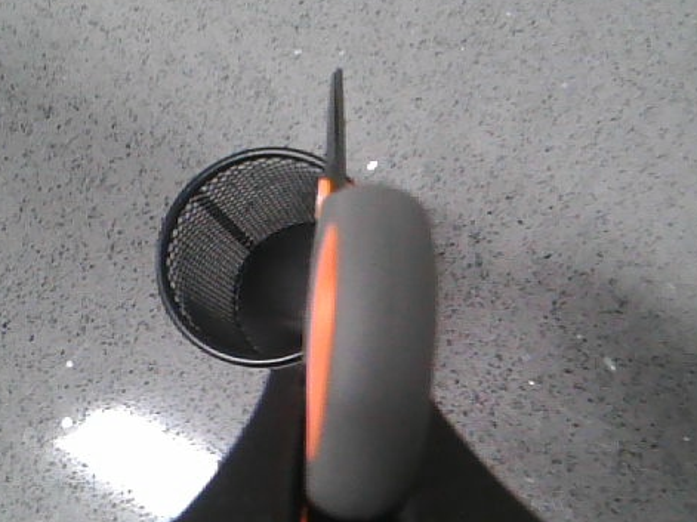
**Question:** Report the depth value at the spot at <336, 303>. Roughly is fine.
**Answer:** The camera sees the spot at <336, 303> at a depth of 7 centimetres.

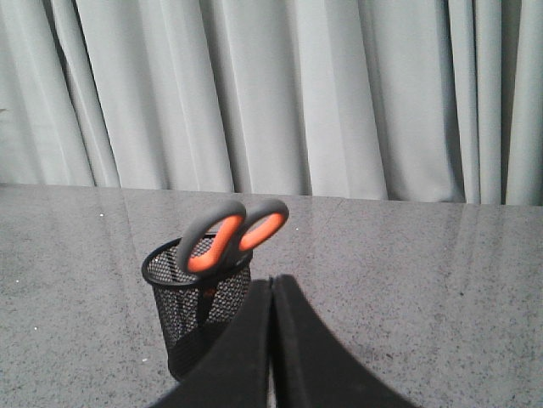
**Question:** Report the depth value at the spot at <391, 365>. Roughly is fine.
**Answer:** The camera sees the spot at <391, 365> at a depth of 34 centimetres.

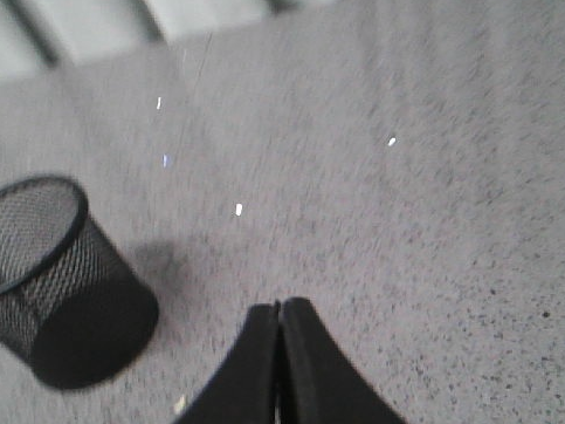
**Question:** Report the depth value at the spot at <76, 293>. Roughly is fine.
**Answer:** The camera sees the spot at <76, 293> at a depth of 29 centimetres.

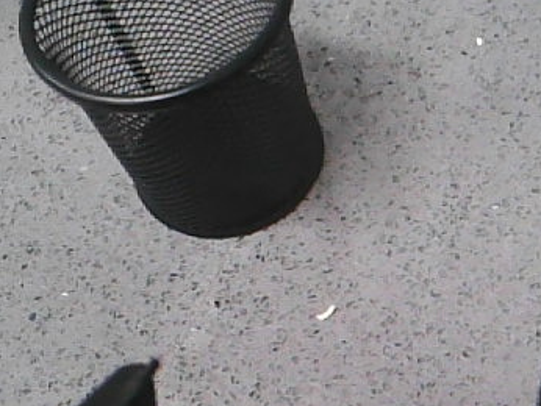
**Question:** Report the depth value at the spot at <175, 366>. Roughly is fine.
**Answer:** The camera sees the spot at <175, 366> at a depth of 29 centimetres.

